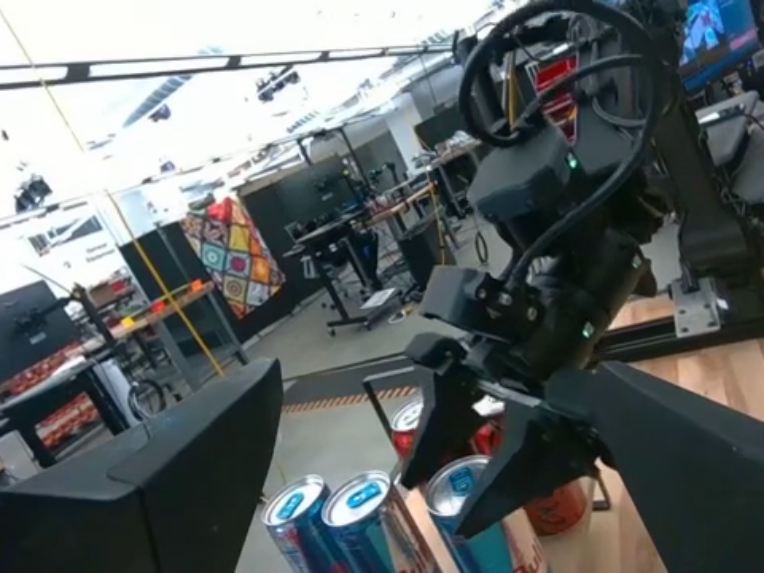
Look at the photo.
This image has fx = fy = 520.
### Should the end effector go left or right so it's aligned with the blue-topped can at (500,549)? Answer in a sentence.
The answer is right.

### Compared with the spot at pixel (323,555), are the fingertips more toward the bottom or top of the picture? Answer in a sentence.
The fingertips are nearer the top of the picture than the spot at pixel (323,555).

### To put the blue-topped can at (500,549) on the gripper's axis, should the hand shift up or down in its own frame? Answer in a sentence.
Go down.

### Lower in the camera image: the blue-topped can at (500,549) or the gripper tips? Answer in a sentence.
The blue-topped can at (500,549) is lower in the camera image.

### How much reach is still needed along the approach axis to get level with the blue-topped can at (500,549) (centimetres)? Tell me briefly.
Approx. 12.7 cm.

